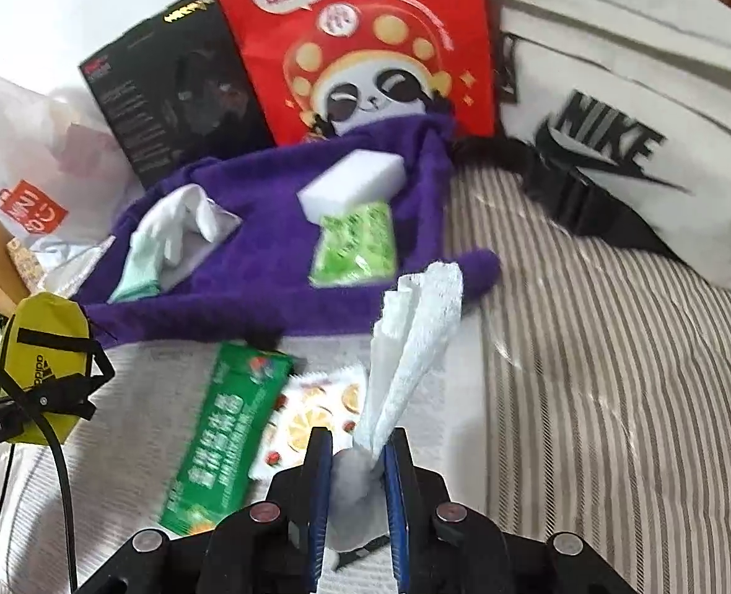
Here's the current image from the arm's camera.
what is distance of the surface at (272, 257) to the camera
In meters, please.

0.301 m

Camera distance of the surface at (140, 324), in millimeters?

264 mm

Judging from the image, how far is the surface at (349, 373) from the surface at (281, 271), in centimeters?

11.7 cm

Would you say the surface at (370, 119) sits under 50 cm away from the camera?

yes

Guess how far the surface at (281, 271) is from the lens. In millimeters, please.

287 mm

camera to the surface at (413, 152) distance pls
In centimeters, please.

32.8 cm

